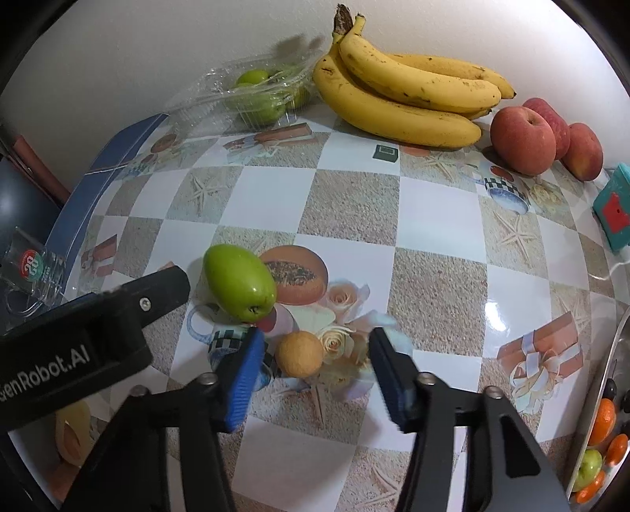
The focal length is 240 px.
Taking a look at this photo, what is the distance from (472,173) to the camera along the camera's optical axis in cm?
16.3

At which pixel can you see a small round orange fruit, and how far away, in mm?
(299, 354), 114 mm

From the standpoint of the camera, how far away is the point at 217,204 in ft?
0.611

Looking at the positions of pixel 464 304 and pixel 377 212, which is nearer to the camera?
pixel 464 304

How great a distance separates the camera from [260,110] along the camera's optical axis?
0.201m

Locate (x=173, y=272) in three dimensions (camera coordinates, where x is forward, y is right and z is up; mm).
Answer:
(97, -64, -1)

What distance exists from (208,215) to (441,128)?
211mm

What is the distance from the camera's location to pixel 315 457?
108mm

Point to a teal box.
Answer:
(614, 208)

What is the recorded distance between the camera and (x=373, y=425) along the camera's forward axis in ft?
0.366

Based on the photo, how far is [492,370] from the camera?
10.9 centimetres

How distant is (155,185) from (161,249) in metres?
0.094

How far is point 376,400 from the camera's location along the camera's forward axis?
118 millimetres

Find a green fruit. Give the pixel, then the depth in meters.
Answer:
(240,282), 0.123 meters

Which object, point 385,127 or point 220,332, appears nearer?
point 220,332

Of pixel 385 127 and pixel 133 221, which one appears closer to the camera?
pixel 385 127

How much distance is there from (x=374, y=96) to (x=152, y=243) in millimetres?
242

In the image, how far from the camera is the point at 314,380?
12.7 cm

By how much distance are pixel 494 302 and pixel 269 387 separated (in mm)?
150

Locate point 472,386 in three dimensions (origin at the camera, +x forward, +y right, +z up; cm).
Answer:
(10.8, 9.4, -6.8)
